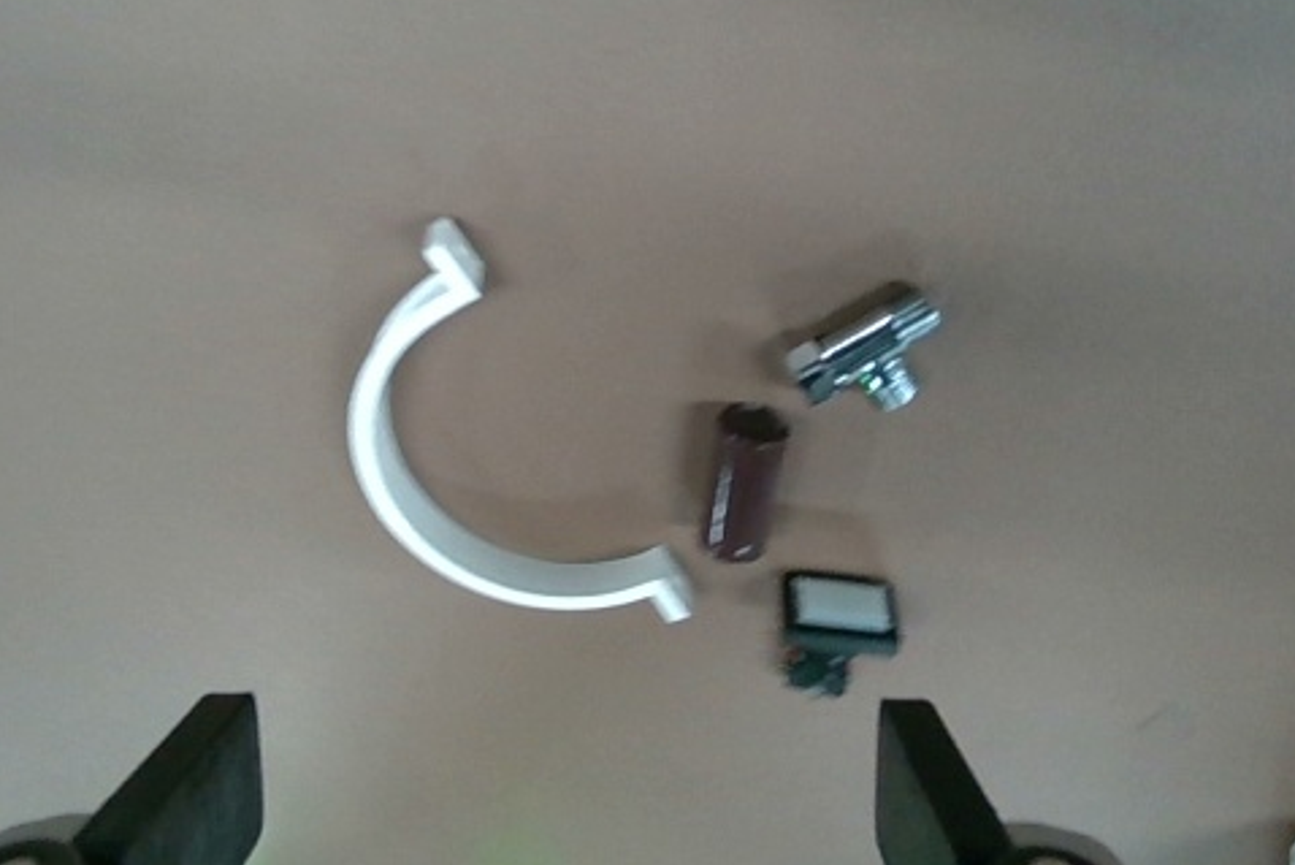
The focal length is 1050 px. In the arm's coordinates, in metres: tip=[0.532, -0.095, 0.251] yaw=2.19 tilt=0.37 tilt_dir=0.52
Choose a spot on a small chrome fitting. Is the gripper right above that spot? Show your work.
Small chrome fitting: at (865, 345)
Going straight down, the gripper lands at: (630, 221)
Offset right in the image: about 0.089 m
Offset up in the image: about -0.045 m
Image right, in the arm's axes = (cos(yaw), sin(yaw)) = (cos(2.19), sin(2.19)) = (-0.580, 0.814)
Image up, in the arm's axes = (-sin(yaw), cos(yaw)) = (-0.814, -0.580)
Move = offset right * image right + offset up * image up = 0.089 * (-0.580, 0.814) + (-0.045) * (-0.814, -0.580) = (-0.015, 0.099) m
Goal = tip + move = (0.532, -0.095) + (-0.015, 0.099) = (0.517, 0.004) m
Length of the move = sqrt((-0.015)^2 + 0.099^2) = 0.100 m
Lined up (within 0.02 m)? 0.100 >= 0.02, so no
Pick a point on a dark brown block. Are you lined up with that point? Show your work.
Dark brown block: at (746, 478)
Going straight down, the gripper lands at: (630, 221)
Offset right in the image: about 0.045 m
Offset up in the image: about -0.099 m
Image right, in the arm's axes = (cos(yaw), sin(yaw)) = (cos(2.19), sin(2.19)) = (-0.580, 0.814)
Image up, in the arm's axes = (-sin(yaw), cos(yaw)) = (-0.814, -0.580)
Move = offset right * image right + offset up * image up = 0.045 * (-0.580, 0.814) + (-0.099) * (-0.814, -0.580) = (0.054, 0.094) m
Goal = tip + move = (0.532, -0.095) + (0.054, 0.094) = (0.586, -0.001) m
Length of the move = sqrt(0.054^2 + 0.094^2) = 0.108 m
Lined up (within 0.02 m)? 0.108 >= 0.02, so no
